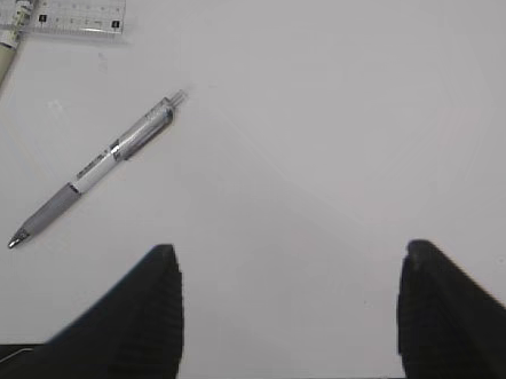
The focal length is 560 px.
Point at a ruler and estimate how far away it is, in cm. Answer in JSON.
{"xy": [74, 13], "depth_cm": 39.3}
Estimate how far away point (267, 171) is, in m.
0.38
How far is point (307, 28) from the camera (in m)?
0.40
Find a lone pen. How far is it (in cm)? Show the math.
Position in the image: (97, 168)
Endpoints: (10, 247), (185, 95)
Span in the image = sqrt((185 - 10)**2 + (247 - 95)**2) = 232 px
True span ~ 15.0 cm
Depth = focal length * true span / span in the image = 560 * 15.0 / 232 = 36.2 cm
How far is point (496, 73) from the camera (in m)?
0.40
